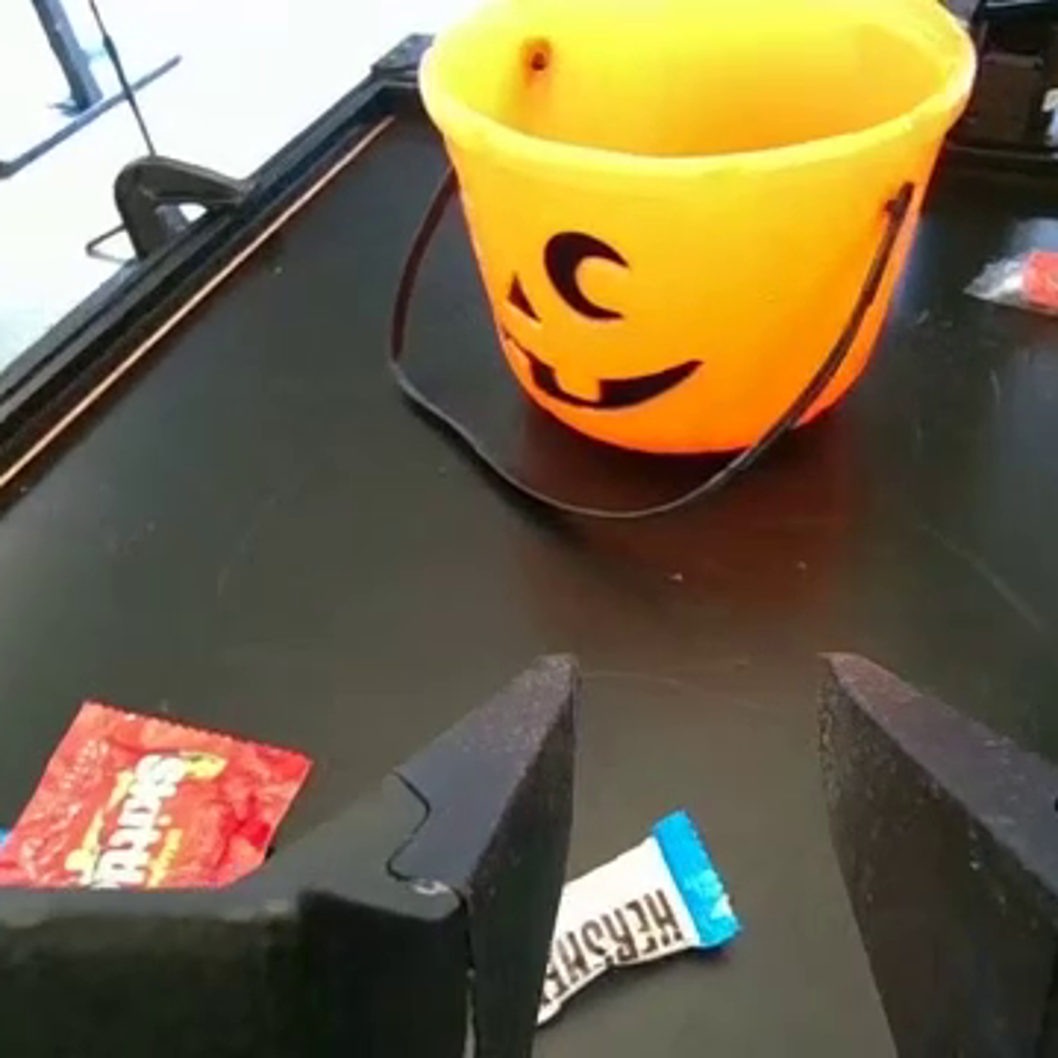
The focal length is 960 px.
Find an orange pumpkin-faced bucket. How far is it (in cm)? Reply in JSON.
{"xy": [697, 136], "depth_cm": 39.9}
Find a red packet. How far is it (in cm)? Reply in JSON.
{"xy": [163, 797], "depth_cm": 27.4}
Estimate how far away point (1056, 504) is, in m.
0.35
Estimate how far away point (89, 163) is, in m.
2.44
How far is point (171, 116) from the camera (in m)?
2.61
